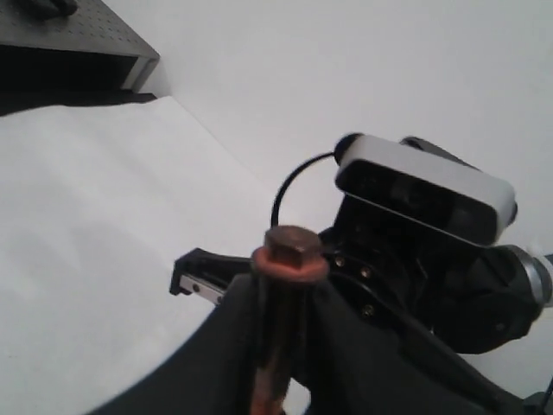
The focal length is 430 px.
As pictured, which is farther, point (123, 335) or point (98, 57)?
point (98, 57)

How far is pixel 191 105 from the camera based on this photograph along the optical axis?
825mm

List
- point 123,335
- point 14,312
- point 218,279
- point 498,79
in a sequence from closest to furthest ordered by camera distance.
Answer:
point 218,279 → point 14,312 → point 123,335 → point 498,79

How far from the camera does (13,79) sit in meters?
0.53

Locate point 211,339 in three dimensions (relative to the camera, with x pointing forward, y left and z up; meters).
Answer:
(0.082, 0.013, -0.029)

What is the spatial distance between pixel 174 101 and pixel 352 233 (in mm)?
689

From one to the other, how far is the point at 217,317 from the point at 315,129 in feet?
2.23

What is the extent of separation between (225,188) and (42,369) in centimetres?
43.6

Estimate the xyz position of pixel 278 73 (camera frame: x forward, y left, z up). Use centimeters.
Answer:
(74.9, -0.2, 20.2)

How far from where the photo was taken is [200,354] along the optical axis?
77 millimetres

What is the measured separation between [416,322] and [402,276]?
23mm

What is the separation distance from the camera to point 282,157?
78.9 centimetres

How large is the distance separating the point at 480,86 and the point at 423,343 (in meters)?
0.57

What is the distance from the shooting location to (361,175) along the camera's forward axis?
7.81 inches

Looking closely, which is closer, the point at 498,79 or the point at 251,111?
the point at 498,79

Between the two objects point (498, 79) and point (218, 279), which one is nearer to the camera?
point (218, 279)

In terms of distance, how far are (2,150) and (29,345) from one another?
8.73 inches

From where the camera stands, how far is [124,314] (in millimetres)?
398

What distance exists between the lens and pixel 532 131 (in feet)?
2.10

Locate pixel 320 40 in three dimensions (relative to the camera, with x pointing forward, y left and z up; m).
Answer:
(0.709, -0.072, 0.247)

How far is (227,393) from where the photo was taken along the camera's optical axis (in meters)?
0.07

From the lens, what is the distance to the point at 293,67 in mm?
736

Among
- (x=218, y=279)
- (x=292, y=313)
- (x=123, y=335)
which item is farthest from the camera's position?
(x=123, y=335)
